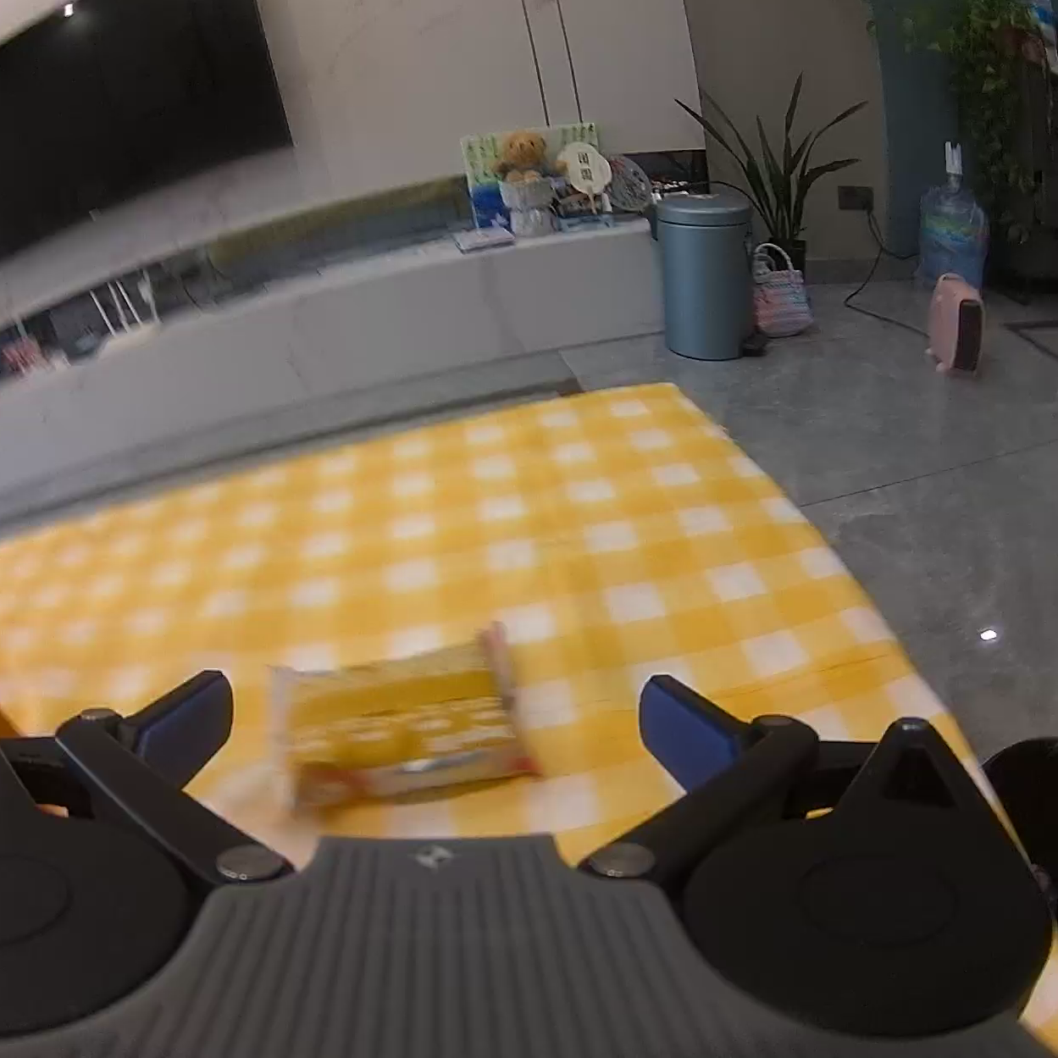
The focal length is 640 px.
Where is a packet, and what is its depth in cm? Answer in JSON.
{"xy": [405, 734], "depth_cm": 25.5}
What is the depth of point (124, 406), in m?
1.577
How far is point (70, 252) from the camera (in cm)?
151.9
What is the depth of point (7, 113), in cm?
114.9
